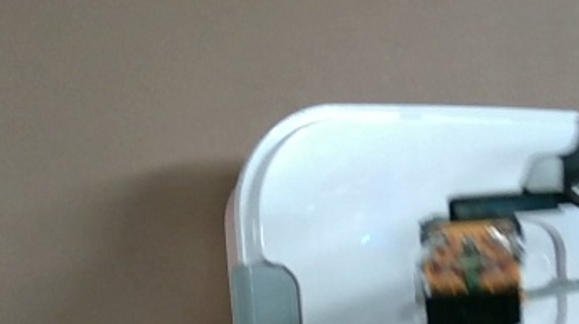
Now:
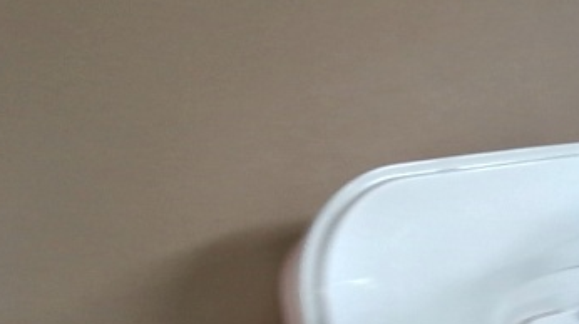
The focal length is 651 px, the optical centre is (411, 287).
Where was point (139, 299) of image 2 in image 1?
[89, 213]
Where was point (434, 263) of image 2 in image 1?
[361, 198]
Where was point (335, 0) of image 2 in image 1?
out of view
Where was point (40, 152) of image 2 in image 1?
[4, 63]
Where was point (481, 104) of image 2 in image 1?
[430, 71]
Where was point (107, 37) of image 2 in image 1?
out of view
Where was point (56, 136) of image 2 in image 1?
[20, 49]
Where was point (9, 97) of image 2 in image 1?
out of view
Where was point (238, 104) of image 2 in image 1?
[199, 42]
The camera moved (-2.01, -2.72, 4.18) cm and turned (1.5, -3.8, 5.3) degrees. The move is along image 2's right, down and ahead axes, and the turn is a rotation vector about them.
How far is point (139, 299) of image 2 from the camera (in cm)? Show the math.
Same point in image 1: (89, 213)
Lens distortion: small
Without the rotation = (89, 213) rotated by (-1.5, 3.8, -5.3) degrees = (137, 259)
Shift in y = 259 - 299 = -40 px
Pixels from centre = 259 - 287 = -28 px
Depth = (focal length * move down - pixels from centre * move ahead) / shift = (651 * (-2.72) - (-28) * 4.18) / (-40) = (-1770.72 - (-117.04)) / (-40) = -1653.68 / (-40) = 41.3 cm
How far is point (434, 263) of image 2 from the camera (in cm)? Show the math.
Same point in image 1: (361, 198)
Lens distortion: small
Without the rotation = (361, 198) rotated by (-1.5, 3.8, -5.3) degrees = (397, 219)
Shift in y = 219 - 263 = -44 px
Pixels from centre = 219 - 287 = -68 px
Depth = (focal length * move down - pixels from centre * move ahead) / shift = (651 * (-2.72) - (-68) * 4.18) / (-44) = (-1770.72 - (-284.24)) / (-44) = -1486.48 / (-44) = 33.8 cm
